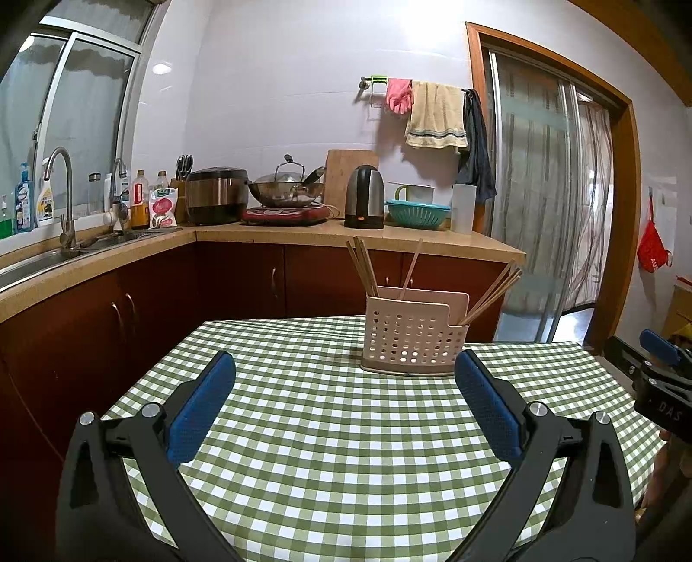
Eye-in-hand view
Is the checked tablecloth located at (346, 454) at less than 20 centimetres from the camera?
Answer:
no
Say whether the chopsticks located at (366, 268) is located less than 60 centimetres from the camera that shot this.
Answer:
yes
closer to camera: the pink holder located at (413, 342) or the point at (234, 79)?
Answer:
the pink holder located at (413, 342)
